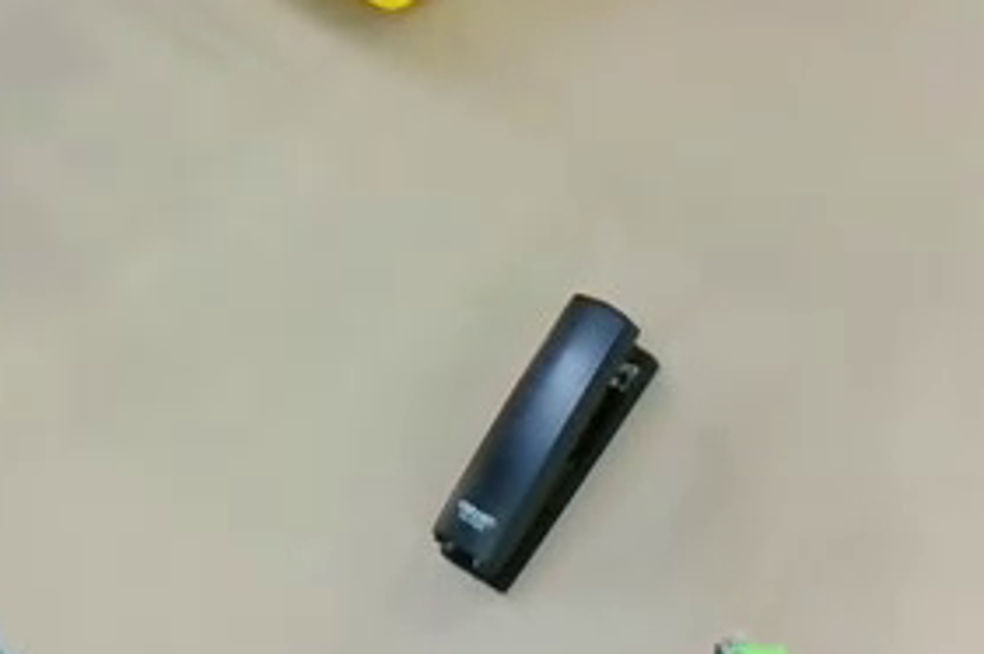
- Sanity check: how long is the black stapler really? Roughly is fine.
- 0.12 m.
